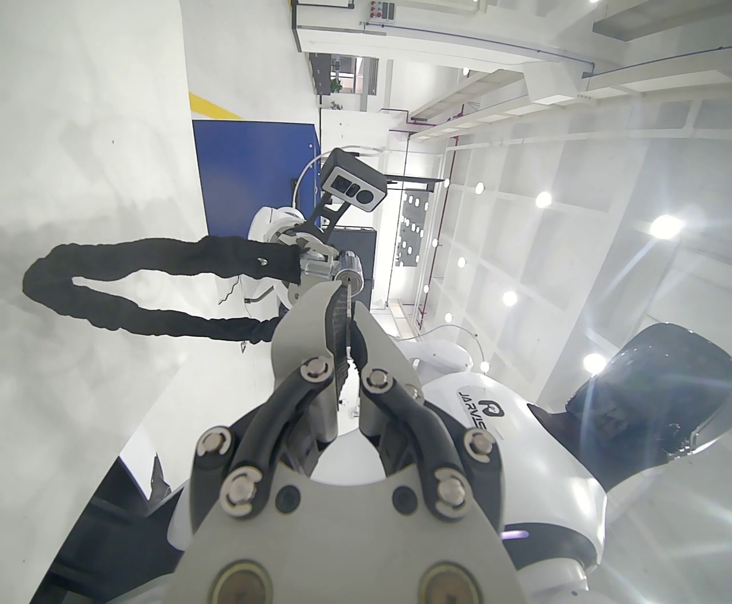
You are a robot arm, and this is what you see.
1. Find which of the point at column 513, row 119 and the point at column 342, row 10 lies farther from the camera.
the point at column 513, row 119
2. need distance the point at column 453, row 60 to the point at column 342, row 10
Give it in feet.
6.2 feet
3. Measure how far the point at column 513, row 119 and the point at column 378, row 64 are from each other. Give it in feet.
10.5 feet
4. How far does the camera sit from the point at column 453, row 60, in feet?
13.4 feet
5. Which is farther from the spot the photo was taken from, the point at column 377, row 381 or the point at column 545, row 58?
the point at column 545, row 58
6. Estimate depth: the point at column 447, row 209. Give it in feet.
22.1 feet
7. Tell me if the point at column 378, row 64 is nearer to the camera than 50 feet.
yes
